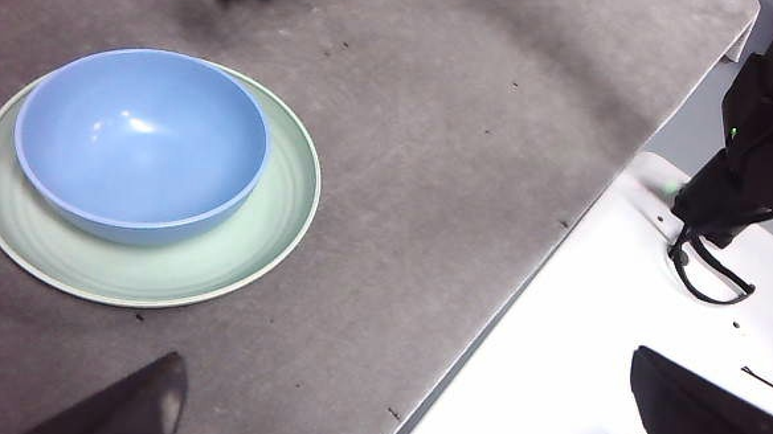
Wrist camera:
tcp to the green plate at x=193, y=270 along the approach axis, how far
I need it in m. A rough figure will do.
0.23 m
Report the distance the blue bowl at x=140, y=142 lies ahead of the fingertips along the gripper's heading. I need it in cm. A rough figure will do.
31 cm
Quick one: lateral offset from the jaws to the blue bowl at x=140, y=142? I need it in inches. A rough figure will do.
7 in to the left
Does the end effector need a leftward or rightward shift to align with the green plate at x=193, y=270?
left
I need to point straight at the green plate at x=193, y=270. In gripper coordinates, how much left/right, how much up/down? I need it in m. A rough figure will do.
0.13 m to the left / 0.09 m down
